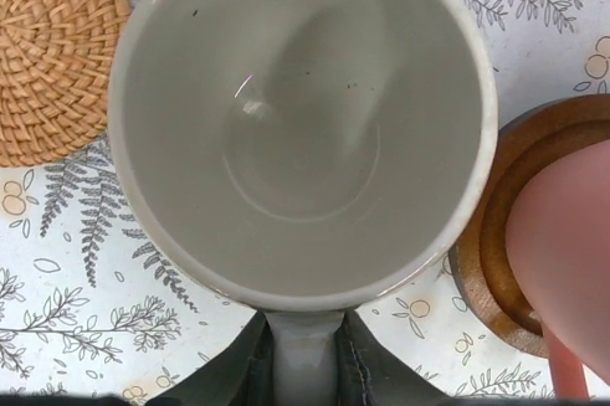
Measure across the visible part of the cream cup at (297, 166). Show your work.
Real size: about 7.5 cm
Opposite edges: (165, 253), (483, 46)
Apparent size = sqrt((483 - 165)^2 + (253 - 46)^2) = 379 px
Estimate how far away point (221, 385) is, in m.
0.083
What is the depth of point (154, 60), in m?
0.101
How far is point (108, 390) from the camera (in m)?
0.211
